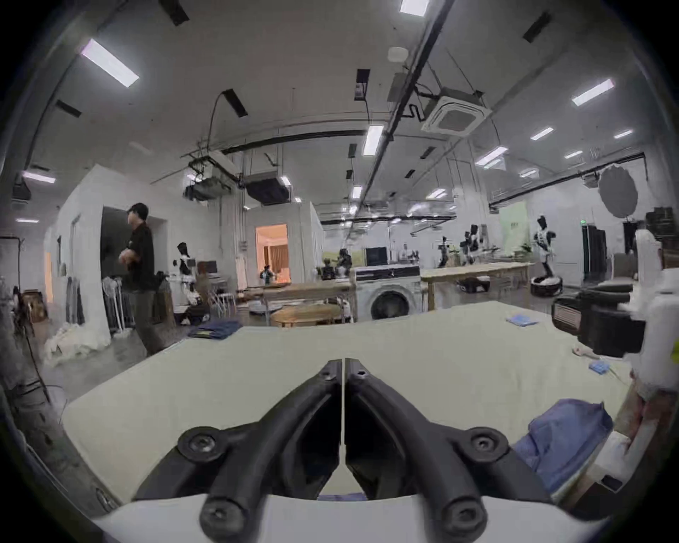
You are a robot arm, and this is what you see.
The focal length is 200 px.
Question: At what distance from the camera does pixel (316,114) appear, in cm? A rough figure will do. Spell it out.
Answer: Four hundred fifty-eight centimetres

Question: Need to know if pixel (213,268) is further from the camera than pixel (360,316).
Answer: Yes

Question: How much further from the camera does pixel (354,142) appear to be than pixel (203,180), in cm? A rough figure will do. Spell it out.
Answer: One hundred ninety-four centimetres

Question: In this image, which is closer: pixel (377,137) or pixel (400,387)?
Answer: Pixel (400,387)

Question: Report the point-to-point distance between pixel (400,387) and pixel (203,180). Report lengths in cm. A rough figure will do. Spell it out.
Answer: Six hundred twenty centimetres

Question: What's the distance between pixel (316,114) and pixel (360,316), in cm? A rough figure will do. Spell it out.
Answer: Five hundred seventy-four centimetres

Question: What is the direct line distance between pixel (377,137) and pixel (213,268), in cm? A rough figure will do. Spell it out.
Answer: Five hundred twenty-eight centimetres

